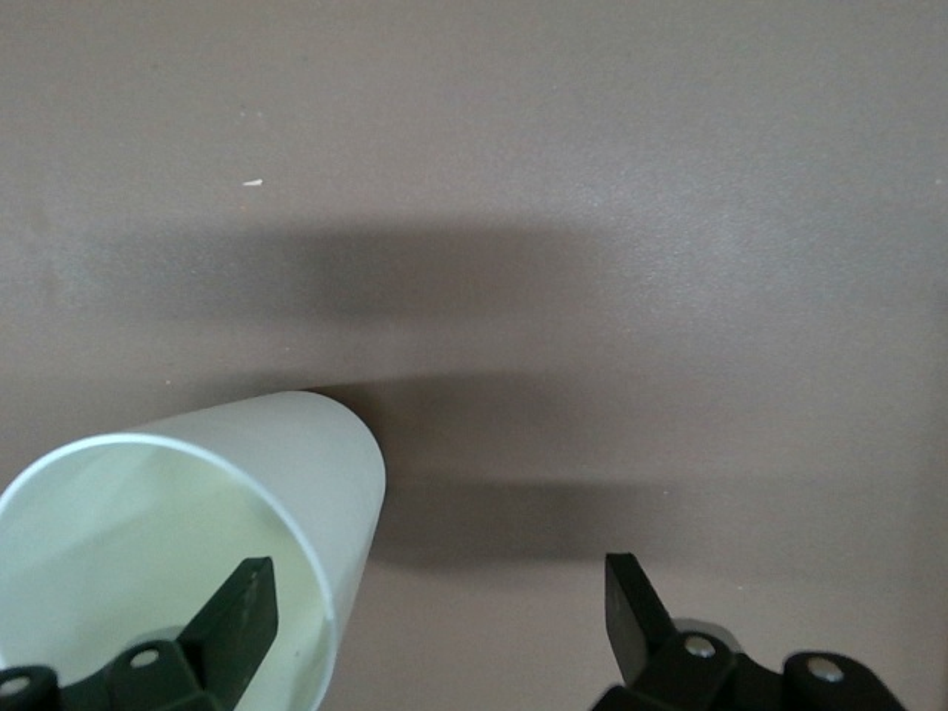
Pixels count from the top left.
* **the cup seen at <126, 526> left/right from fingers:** Left 8.3 cm
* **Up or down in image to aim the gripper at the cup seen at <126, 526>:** Up
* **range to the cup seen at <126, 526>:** 15.2 cm
